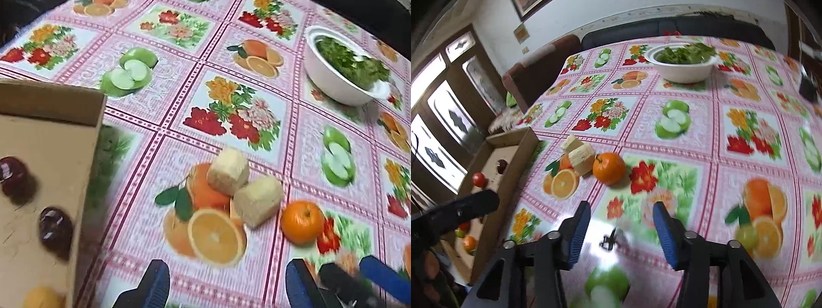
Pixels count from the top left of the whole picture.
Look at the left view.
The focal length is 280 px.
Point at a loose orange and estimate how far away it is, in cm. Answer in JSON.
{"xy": [302, 221], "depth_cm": 20.9}
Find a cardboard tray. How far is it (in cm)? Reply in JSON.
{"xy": [14, 100], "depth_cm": 17.9}
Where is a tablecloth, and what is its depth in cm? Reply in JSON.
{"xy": [277, 33], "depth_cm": 39.0}
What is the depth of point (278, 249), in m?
0.22
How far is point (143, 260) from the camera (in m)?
0.18
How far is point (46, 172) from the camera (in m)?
0.18
